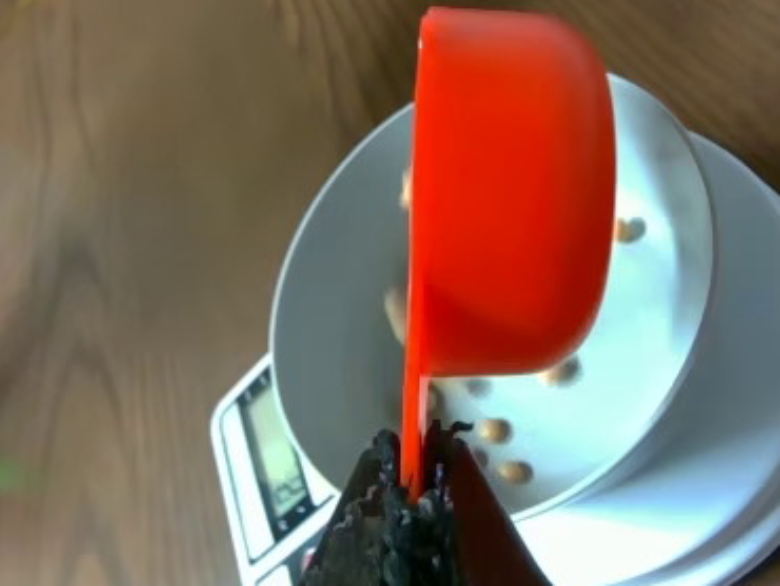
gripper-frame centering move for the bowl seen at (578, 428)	Right: 45 mm and down: 38 mm
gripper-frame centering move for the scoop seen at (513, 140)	Right: 17 mm and up: 46 mm
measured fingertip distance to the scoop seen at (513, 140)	54 mm
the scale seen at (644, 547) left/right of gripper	Right
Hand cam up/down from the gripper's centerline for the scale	Down
